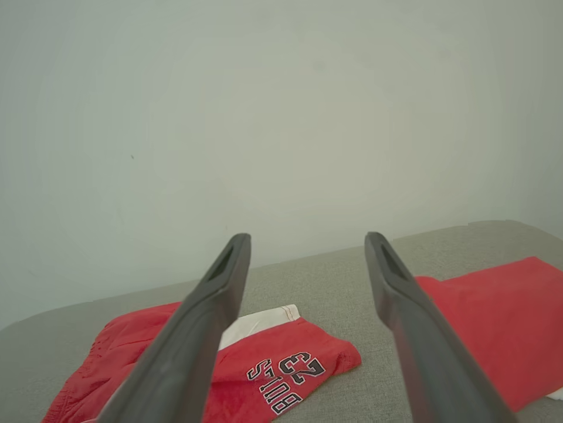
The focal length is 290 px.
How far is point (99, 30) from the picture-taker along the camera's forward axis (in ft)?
1.944

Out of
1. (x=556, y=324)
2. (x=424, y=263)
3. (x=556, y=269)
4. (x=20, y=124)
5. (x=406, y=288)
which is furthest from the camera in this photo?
(x=20, y=124)

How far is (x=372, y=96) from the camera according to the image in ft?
1.894

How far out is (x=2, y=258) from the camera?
791 mm

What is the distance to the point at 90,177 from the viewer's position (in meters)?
0.693

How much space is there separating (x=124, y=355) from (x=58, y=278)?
62.2 centimetres

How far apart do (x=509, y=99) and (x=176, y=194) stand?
0.760 m

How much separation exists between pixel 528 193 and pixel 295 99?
585mm

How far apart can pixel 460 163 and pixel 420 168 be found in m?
0.090

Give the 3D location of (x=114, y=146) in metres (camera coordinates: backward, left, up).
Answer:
(-0.665, 0.363, 0.142)

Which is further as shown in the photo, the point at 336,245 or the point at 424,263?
the point at 336,245

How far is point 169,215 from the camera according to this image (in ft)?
2.309

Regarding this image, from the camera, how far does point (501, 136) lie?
0.573 meters

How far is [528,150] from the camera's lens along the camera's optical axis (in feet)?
1.891

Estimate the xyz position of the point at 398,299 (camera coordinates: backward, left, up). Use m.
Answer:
(-0.076, -0.032, -0.024)

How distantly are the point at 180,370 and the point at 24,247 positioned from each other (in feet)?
3.091

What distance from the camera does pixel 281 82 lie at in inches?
23.16

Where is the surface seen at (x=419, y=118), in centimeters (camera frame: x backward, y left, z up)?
(-58.0, -29.3, 19.9)

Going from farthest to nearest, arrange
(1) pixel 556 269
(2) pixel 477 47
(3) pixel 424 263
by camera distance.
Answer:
(2) pixel 477 47, (3) pixel 424 263, (1) pixel 556 269

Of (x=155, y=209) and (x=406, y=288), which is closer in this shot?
(x=406, y=288)

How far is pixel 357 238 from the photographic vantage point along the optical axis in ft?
2.222

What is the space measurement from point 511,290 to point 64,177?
0.865 metres

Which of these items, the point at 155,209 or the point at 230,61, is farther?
the point at 155,209
